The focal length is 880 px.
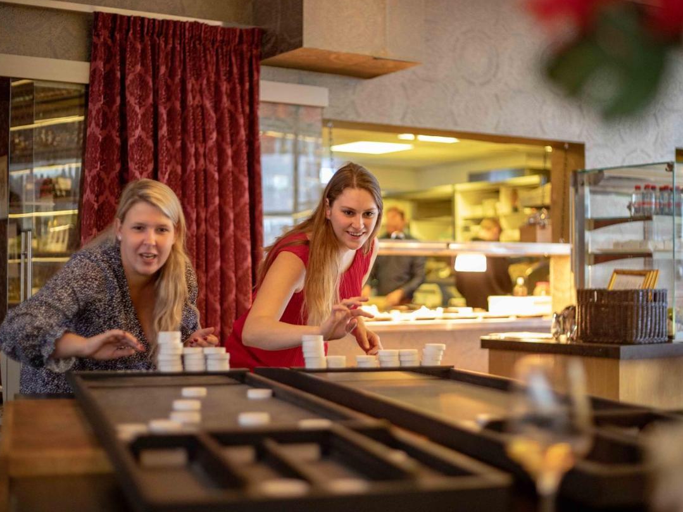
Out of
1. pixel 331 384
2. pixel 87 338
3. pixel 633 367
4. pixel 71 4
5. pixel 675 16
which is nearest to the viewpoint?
pixel 675 16

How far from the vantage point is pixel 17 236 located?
4.81 meters

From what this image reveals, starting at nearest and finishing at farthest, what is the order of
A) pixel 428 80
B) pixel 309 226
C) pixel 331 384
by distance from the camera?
pixel 331 384 → pixel 309 226 → pixel 428 80

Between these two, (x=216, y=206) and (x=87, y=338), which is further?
(x=216, y=206)

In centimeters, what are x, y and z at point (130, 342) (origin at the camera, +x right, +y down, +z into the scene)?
(-60, 24, 251)

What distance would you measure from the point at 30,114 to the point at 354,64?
1896mm

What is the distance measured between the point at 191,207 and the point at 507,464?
3926 mm

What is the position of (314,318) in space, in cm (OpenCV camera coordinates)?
(-9, 22, 309)

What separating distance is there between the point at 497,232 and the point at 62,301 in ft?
19.8

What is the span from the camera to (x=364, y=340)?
314 centimetres

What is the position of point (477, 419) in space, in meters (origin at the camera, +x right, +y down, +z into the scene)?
(0.23, 0.28, 1.51)

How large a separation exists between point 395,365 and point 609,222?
2923mm

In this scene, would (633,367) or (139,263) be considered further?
(633,367)

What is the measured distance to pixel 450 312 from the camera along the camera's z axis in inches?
241

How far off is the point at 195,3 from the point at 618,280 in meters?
2.94

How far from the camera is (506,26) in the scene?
252 inches

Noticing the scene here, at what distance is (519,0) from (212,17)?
4772 millimetres

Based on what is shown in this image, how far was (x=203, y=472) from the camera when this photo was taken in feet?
4.29

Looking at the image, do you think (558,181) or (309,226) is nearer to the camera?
(309,226)

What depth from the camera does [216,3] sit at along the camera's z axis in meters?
5.40

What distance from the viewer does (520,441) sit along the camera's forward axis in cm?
109

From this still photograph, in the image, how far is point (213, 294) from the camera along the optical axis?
510 cm

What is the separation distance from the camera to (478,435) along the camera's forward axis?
1.38 metres
